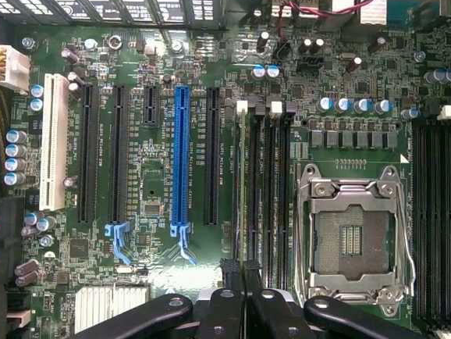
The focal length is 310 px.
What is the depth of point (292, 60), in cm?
21.3
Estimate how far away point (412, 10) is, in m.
0.21
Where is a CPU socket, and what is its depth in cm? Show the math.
Position in the image: (352, 237)
Opposite edges: (295, 238), (408, 241)
Apparent span = sqrt((408 - 295)**2 + (241 - 238)**2) = 113 px
Actual span ~ 7.8 cm
Depth = focal length * actual span / apparent span = 310 * 7.8 / 113 = 21.4 cm
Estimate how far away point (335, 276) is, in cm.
20.3
